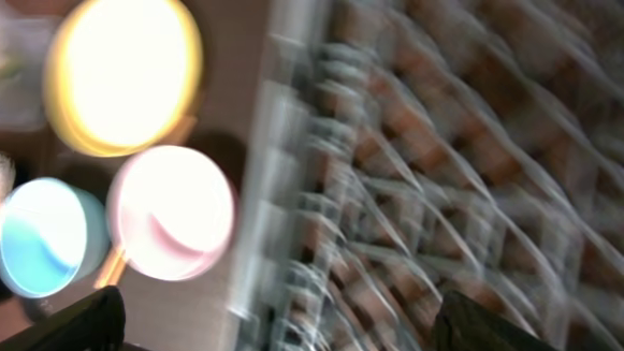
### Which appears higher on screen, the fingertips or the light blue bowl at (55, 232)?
The light blue bowl at (55, 232)

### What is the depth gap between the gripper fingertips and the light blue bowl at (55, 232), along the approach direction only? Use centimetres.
~27.0 centimetres

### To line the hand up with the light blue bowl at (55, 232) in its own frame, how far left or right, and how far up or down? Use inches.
Left by 10.1 inches / down by 5.4 inches

